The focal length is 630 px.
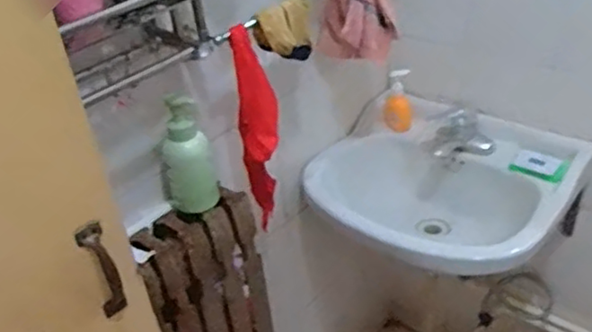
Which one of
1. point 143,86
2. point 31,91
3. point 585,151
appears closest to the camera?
point 31,91

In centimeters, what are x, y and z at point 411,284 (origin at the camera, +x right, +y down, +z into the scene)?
(32.4, 33.3, 174.9)

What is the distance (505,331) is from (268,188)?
2.683 ft

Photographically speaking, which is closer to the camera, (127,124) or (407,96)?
(127,124)

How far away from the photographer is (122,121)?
1017mm

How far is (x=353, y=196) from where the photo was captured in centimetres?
144.3

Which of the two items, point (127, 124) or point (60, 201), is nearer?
point (60, 201)

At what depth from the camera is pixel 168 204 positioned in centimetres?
109.9

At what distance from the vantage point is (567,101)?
1.337 metres

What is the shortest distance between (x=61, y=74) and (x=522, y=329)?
1.331 meters

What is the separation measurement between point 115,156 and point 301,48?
0.363m

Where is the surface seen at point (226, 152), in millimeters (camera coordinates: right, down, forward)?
(-131, -25, 1203)

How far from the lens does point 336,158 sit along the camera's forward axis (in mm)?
1440

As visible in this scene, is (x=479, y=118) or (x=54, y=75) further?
(x=479, y=118)

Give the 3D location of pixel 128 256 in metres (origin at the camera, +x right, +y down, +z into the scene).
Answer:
(-0.207, 0.111, 0.774)

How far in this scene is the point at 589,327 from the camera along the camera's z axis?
1441 mm

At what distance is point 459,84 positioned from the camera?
4.765 ft

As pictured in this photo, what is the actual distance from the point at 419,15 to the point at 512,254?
574mm

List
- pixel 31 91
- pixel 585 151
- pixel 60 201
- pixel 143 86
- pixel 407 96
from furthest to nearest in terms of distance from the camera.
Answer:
pixel 407 96, pixel 585 151, pixel 143 86, pixel 60 201, pixel 31 91

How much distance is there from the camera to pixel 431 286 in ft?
5.585

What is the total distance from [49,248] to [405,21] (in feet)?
3.144

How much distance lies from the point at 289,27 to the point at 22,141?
1.757 ft

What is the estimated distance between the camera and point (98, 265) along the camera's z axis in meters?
0.750
